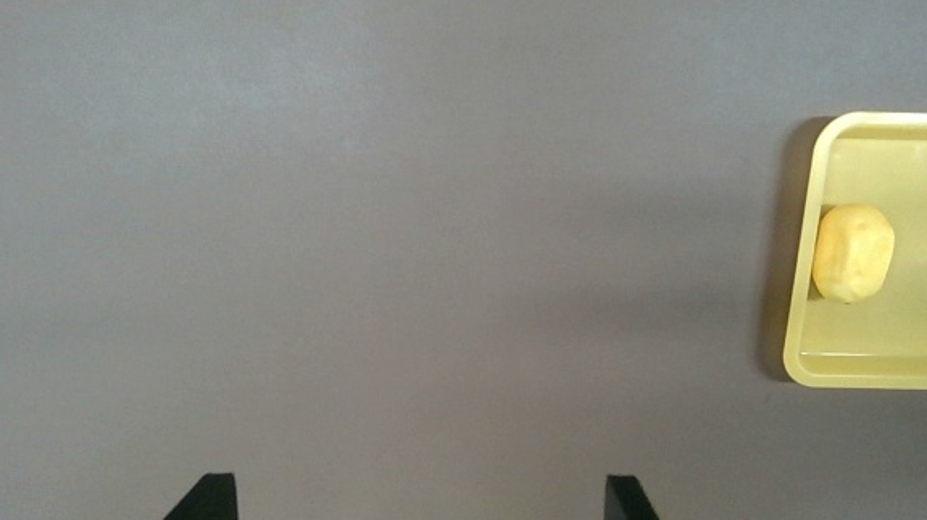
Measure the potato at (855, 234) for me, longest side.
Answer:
90 mm
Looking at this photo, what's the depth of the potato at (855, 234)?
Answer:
562 mm
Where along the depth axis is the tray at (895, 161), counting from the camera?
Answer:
584 mm
